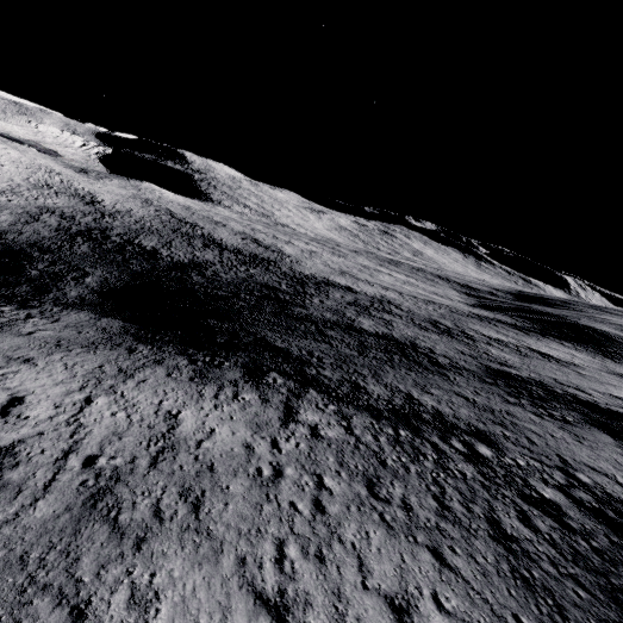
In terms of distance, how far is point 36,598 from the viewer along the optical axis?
8196 millimetres

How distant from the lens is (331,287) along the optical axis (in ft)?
222

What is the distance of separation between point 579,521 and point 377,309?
42.3 meters

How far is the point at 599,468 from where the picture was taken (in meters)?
19.3

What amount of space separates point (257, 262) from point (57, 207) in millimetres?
40422

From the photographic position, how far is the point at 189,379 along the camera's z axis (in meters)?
23.1

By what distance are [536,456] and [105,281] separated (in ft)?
160

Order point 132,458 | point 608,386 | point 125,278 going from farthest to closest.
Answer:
point 125,278 → point 608,386 → point 132,458

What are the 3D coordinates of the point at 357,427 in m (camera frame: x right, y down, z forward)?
(2.46, 6.08, 19.90)

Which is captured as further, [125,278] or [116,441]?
[125,278]

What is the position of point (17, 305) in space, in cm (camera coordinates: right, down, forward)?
(-2756, -51, 3622)

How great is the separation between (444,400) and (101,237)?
2572 inches

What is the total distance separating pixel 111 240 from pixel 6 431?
202 ft

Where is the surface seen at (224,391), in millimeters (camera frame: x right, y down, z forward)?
(-4949, 4605, 21896)

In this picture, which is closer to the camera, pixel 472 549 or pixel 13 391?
pixel 472 549

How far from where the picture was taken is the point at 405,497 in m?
14.5

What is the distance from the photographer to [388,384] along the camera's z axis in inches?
1081

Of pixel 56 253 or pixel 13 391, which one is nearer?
pixel 13 391

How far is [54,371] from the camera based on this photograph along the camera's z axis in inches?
842

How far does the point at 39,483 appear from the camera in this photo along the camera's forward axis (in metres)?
11.7

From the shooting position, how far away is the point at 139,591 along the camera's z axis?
8.78 metres

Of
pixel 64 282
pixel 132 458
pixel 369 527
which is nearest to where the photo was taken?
pixel 369 527

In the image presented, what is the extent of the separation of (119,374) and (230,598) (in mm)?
16400
